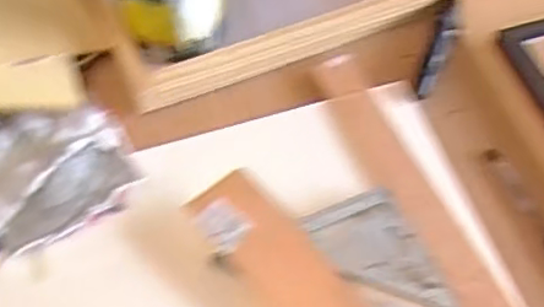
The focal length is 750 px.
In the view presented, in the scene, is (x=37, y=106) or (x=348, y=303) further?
(x=37, y=106)

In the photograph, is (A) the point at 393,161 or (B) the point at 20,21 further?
(B) the point at 20,21

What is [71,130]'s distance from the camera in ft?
2.456

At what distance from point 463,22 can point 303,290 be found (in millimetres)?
355

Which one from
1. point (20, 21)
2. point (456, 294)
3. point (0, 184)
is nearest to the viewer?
point (456, 294)

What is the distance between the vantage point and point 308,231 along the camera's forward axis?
2.245ft

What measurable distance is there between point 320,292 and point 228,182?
0.133 metres

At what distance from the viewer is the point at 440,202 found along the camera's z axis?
2.325 ft

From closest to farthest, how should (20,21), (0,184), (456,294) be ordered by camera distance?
(456,294), (0,184), (20,21)

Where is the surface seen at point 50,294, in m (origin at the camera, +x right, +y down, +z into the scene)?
(-0.202, 0.128, 0.667)

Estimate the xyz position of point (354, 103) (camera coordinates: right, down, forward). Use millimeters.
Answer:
(84, -51, 771)

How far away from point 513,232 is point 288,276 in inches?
8.31

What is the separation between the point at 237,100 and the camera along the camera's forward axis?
774mm

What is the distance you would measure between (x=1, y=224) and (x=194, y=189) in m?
0.189

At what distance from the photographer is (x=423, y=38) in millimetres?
806

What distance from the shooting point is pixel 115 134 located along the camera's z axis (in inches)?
29.15

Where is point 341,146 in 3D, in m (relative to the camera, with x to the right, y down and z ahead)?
(0.068, -0.007, 0.742)

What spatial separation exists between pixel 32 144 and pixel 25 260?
126 millimetres

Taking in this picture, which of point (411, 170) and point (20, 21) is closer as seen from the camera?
point (411, 170)

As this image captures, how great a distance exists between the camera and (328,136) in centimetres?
74.8

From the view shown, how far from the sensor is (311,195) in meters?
0.704

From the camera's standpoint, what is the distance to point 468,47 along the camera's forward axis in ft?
2.637

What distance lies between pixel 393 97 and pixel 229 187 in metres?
0.203
